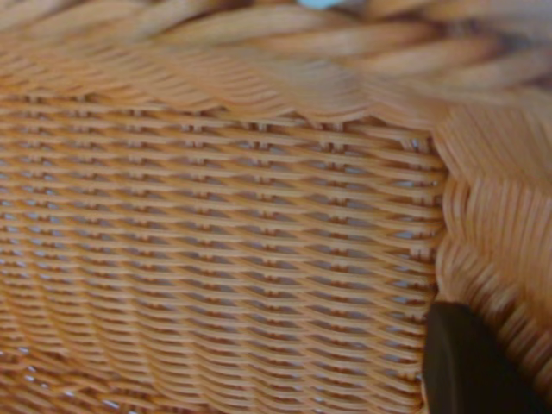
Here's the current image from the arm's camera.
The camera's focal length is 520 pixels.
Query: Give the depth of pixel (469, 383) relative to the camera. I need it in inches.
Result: The camera is 3.6 inches from pixel (469, 383).
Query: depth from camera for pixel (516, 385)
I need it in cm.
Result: Roughly 9.1 centimeters.
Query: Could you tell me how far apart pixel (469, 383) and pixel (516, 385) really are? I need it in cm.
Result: Straight line: 0.8 centimeters.
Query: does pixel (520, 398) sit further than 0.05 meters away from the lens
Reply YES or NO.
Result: YES.
